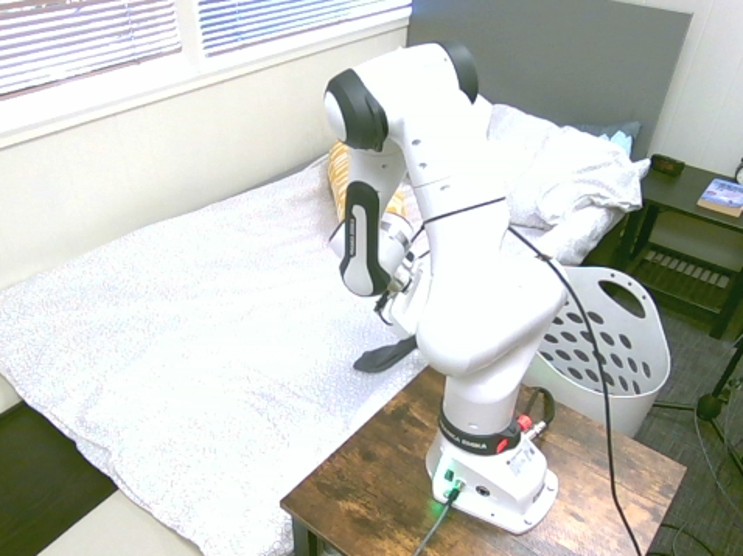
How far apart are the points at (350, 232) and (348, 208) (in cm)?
4.7
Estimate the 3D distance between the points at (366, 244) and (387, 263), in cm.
8.6
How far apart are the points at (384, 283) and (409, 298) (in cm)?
17.0
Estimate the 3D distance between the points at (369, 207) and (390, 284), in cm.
27.9
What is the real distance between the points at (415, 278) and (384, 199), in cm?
34.5
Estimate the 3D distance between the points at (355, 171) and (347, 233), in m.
0.115
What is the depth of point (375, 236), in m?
1.056
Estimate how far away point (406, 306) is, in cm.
128.2
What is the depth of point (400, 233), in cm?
116.8
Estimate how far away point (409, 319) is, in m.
1.275
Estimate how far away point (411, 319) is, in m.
1.278
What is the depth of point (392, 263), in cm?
115.1
